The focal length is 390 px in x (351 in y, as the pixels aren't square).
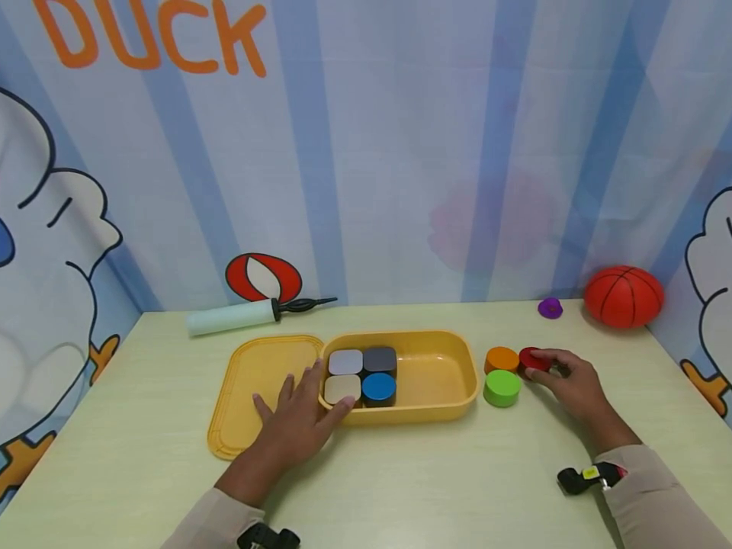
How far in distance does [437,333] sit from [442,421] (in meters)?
0.155

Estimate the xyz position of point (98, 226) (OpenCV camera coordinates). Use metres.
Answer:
(-0.440, -0.087, 0.691)

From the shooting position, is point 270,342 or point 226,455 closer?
point 226,455

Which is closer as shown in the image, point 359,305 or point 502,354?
point 502,354

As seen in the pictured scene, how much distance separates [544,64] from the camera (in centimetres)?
53.7

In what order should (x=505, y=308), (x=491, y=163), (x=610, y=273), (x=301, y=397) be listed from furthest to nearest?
1. (x=505, y=308)
2. (x=610, y=273)
3. (x=491, y=163)
4. (x=301, y=397)

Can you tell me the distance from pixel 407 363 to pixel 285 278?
293mm

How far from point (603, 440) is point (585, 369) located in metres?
0.107

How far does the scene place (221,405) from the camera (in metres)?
0.628

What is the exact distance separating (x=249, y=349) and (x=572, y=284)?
652 millimetres

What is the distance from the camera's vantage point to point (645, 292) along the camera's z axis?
65.7cm

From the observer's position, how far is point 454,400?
622mm

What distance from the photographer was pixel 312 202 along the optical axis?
2.166ft

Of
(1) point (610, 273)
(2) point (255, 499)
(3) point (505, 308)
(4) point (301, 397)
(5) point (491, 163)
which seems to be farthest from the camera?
(3) point (505, 308)

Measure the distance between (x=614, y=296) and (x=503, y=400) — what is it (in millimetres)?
298

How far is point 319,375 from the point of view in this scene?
58.5 centimetres

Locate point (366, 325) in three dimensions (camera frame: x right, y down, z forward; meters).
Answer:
(0.000, 0.109, 0.770)

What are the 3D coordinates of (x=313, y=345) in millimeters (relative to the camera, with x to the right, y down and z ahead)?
(-94, 140, 718)

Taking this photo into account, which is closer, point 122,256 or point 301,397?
point 301,397

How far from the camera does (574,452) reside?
0.544 metres

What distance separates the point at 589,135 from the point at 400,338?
0.478 m

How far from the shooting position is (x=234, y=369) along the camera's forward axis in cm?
68.8

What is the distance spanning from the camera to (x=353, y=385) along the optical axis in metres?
0.608
